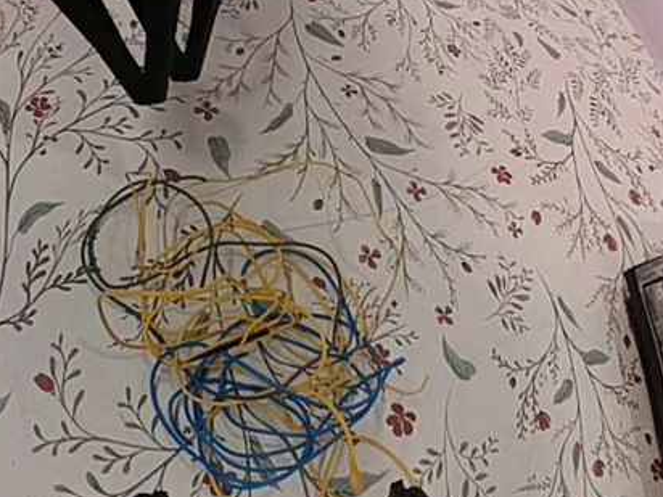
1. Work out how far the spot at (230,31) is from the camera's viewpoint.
The depth is 0.365 m.
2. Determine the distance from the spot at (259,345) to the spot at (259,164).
Close to 0.109 m.
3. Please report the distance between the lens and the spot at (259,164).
0.316 m.
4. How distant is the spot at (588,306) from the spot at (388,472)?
Around 0.188 m.
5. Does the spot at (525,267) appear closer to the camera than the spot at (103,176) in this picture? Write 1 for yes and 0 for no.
0
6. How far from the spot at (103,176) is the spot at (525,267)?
That's roughly 0.265 m.
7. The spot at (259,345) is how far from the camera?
The camera is 0.265 m from the spot at (259,345).
